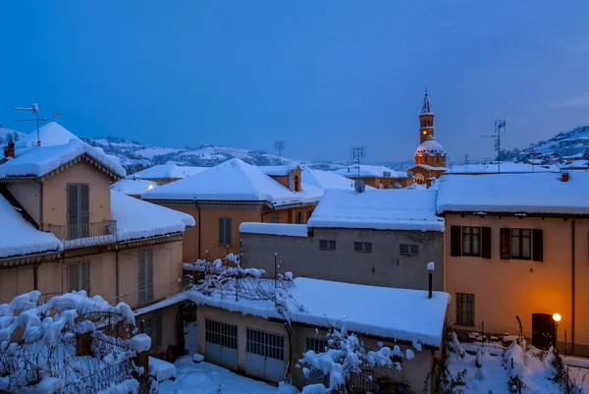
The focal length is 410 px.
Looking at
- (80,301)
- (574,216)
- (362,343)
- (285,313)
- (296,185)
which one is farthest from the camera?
(296,185)

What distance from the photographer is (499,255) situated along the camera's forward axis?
17.8 m

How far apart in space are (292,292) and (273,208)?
389 inches

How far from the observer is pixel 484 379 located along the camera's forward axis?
537 inches

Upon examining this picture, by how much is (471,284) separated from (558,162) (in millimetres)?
70454

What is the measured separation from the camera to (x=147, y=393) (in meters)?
8.14

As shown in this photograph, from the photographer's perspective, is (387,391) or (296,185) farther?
(296,185)

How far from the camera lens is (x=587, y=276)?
54.8ft

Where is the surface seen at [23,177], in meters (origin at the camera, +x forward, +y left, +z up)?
(13.59, 9.01, 0.65)

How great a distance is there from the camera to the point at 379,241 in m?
18.7

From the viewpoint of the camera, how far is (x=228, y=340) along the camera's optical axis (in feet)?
53.1

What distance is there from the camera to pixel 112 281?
51.5 ft

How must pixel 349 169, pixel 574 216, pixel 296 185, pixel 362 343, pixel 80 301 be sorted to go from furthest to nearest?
1. pixel 349 169
2. pixel 296 185
3. pixel 574 216
4. pixel 362 343
5. pixel 80 301

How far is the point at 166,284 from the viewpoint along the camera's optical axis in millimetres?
18062

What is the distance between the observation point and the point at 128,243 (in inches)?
621

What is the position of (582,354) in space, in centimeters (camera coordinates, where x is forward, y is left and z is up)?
(1662, -1169, -637)

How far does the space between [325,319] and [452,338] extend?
6.59 meters

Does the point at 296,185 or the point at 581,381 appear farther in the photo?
the point at 296,185

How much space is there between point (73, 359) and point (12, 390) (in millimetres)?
1155

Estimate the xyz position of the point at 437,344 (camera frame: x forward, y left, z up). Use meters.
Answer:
(11.27, -3.93, -4.05)

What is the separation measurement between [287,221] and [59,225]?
50.4 ft

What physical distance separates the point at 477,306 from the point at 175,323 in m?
13.5

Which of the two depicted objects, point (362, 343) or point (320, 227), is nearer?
point (362, 343)
